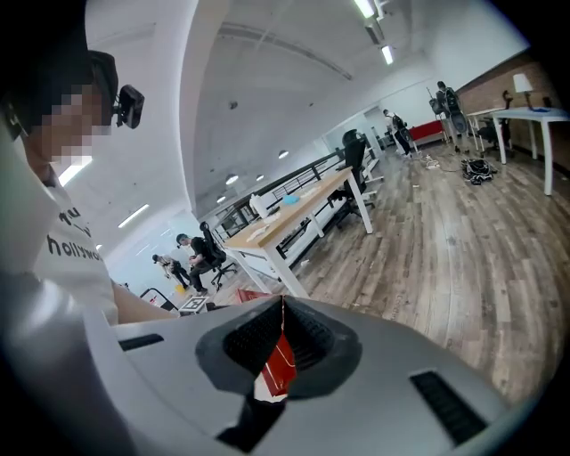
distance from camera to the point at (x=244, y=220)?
Approx. 1.498 m
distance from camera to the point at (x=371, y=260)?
Approx. 1.057 m
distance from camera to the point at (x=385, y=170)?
Approx. 2.973 m
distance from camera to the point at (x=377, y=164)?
Approx. 4.058 m
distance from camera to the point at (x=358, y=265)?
Approx. 1.104 m
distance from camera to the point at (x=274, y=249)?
Approx. 0.615 m
